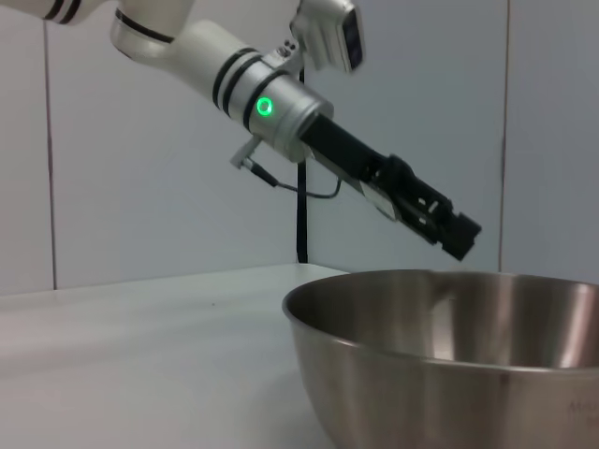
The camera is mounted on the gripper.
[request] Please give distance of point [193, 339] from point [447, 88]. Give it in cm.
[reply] 43.8 centimetres
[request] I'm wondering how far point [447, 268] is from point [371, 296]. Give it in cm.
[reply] 36.8 centimetres
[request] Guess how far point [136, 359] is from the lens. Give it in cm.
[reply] 49.7 centimetres
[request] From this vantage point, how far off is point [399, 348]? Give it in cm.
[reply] 40.1 centimetres
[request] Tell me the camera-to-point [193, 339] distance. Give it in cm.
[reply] 56.1 centimetres
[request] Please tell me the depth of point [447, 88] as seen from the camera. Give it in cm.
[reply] 72.1 centimetres
